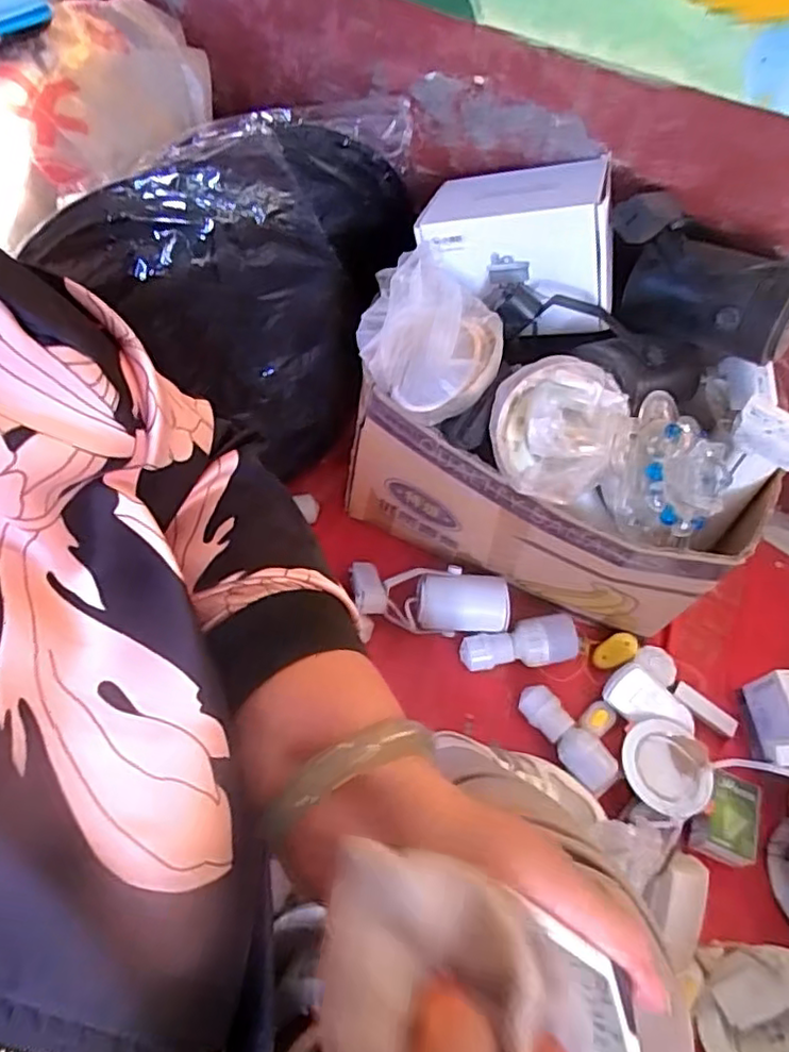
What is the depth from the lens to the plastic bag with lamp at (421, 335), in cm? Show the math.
Edge pixels: (380, 277), (490, 386)
Actual size parallel to the image plane ≈ 15.7 cm
Size in the image = √((490 − 380)² + (386 − 277)²) = 155 px
Focal length ≈ 650 px
Depth = focal length × actual size ÷ size in the image = 650 × 15.7 ÷ 155 = 65.8 cm
